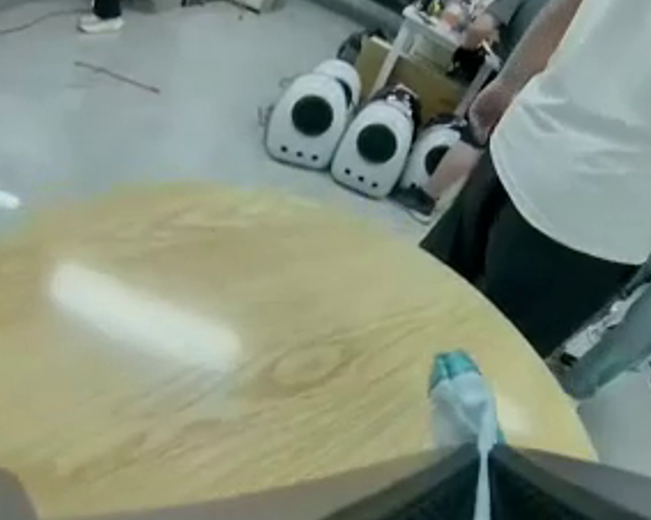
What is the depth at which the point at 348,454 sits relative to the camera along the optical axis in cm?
23.9

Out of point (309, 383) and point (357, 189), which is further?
point (357, 189)

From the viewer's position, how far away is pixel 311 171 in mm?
1756

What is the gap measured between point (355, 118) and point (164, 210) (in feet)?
5.266

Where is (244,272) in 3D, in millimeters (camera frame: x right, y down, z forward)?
(-70, 11, 325)

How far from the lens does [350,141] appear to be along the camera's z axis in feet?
5.298

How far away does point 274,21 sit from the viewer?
314.1 centimetres

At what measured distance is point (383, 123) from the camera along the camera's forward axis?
5.004 ft

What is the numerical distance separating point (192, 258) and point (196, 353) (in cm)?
8.6

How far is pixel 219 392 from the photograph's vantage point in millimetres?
257

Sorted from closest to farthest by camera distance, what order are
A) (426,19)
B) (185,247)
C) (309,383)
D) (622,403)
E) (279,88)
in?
1. (309,383)
2. (185,247)
3. (622,403)
4. (426,19)
5. (279,88)

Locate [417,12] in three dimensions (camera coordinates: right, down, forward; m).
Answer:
(0.400, -1.421, 1.742)

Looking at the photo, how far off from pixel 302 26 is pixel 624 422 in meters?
4.130

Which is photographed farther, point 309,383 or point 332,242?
point 332,242

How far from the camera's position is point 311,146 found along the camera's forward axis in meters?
1.650

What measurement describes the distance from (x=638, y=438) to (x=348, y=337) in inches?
69.85

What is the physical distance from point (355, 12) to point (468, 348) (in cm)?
532.0

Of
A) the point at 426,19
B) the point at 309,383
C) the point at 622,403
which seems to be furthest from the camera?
the point at 426,19

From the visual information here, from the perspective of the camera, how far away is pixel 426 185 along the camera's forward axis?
1704 mm

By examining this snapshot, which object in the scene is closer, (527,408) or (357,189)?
(527,408)

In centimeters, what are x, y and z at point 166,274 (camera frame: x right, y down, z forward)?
(-13.2, 1.1, 30.8)

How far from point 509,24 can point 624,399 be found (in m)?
1.924

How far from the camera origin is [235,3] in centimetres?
320.1
